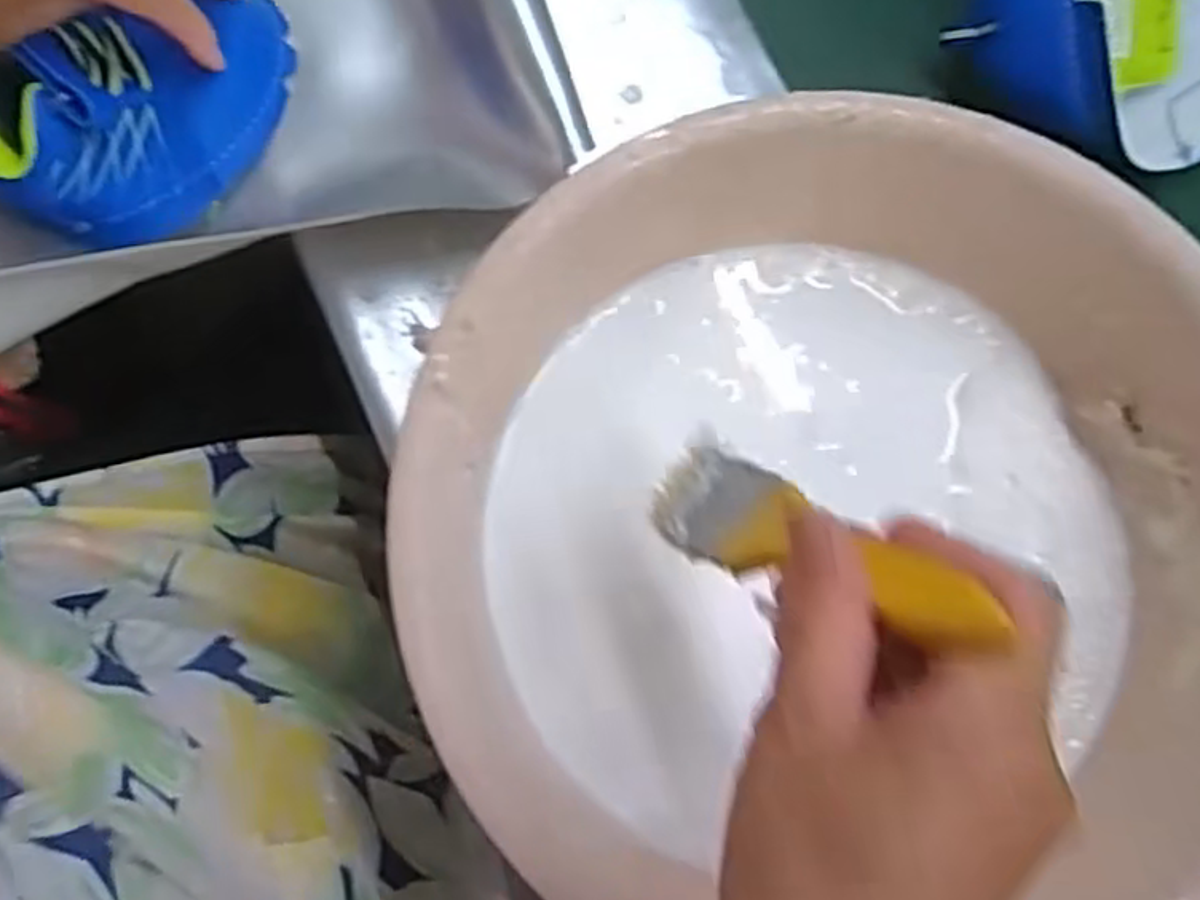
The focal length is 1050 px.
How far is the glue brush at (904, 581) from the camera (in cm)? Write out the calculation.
Edge pixels: (662, 482), (1006, 645)
Real size parallel to the image plane ~ 11.3 cm
Size in pixels = sqrt((1006 - 662)**2 + (645 - 482)**2) = 381 px
Depth = focal length * real size / size in pixels = 1050 * 11.3 / 381 = 31.1 cm
